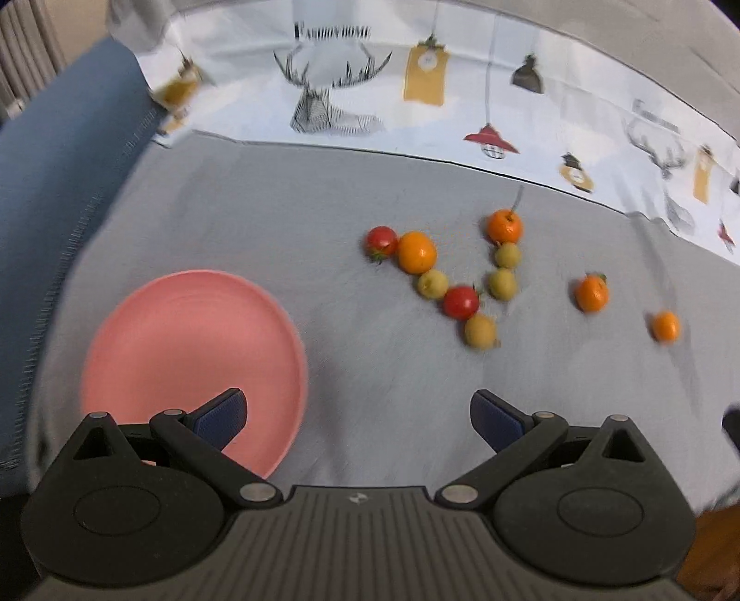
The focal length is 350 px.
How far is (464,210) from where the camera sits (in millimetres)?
356

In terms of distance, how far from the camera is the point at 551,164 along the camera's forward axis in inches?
15.96

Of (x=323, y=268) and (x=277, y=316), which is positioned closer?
(x=277, y=316)

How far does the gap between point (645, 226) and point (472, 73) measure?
1.137 ft

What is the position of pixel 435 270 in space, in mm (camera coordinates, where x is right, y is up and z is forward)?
(66, 34, 300)

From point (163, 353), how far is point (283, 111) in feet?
1.16

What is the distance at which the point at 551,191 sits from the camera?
38.2cm

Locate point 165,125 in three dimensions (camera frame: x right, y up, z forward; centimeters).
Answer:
(-29.2, 27.3, 39.9)

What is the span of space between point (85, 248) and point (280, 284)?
23.2 centimetres

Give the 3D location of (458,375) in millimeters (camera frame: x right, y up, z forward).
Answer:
(80, -55, 274)

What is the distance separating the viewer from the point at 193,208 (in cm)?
33.2

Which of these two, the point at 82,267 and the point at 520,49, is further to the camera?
the point at 520,49

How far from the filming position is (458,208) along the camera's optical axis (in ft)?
1.17

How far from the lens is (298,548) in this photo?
4.5 cm

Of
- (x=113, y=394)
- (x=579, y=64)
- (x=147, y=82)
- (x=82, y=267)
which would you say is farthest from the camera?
(x=579, y=64)

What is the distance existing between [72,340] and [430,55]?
1.891 ft

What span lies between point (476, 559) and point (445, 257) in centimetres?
30.6

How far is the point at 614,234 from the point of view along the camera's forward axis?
1.179 feet

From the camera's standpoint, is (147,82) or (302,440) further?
(147,82)

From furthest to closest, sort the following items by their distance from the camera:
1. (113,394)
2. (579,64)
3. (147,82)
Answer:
(579,64), (147,82), (113,394)

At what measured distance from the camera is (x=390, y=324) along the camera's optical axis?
29.3 centimetres

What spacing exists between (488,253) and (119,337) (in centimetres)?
36.2

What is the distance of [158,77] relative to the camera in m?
0.33
